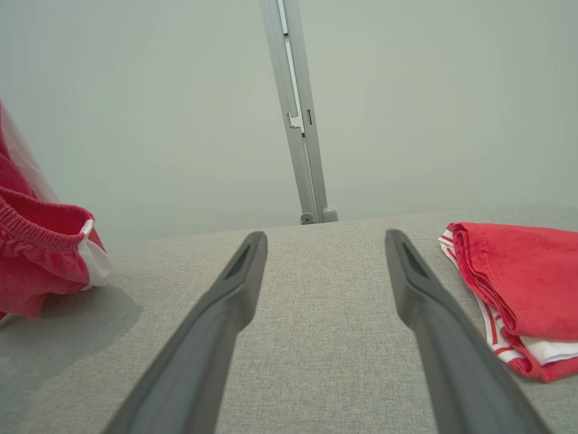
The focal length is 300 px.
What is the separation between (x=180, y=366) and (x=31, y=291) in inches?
13.71

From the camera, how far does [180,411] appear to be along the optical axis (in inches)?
2.17

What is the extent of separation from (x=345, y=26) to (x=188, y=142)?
1.516 feet

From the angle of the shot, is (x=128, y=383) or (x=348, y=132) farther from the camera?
(x=348, y=132)

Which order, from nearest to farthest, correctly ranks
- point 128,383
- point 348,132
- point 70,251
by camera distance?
point 128,383, point 70,251, point 348,132

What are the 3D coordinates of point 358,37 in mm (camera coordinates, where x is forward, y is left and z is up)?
(618, -149, 384)

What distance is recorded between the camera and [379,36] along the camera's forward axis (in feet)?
2.001

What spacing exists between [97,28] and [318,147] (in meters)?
0.572

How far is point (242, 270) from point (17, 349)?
1.300 ft

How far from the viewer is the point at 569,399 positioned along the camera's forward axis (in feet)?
0.578

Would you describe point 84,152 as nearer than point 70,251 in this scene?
No

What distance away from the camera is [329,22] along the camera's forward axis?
618 mm

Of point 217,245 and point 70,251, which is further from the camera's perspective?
point 217,245

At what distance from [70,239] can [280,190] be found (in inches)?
21.75

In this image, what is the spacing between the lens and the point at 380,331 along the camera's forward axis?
10.05 inches

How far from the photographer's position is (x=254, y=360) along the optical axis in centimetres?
25.7

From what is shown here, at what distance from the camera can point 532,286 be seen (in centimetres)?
23.3

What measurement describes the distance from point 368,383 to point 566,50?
0.777 metres

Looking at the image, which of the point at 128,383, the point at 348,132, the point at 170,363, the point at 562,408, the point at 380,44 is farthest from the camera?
the point at 348,132

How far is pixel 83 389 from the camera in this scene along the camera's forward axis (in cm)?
26.9

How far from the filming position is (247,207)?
32.89 inches

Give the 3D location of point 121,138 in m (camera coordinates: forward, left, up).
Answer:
(0.804, 0.434, 0.204)

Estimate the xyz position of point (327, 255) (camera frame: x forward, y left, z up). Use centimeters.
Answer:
(37.5, -5.0, -5.0)
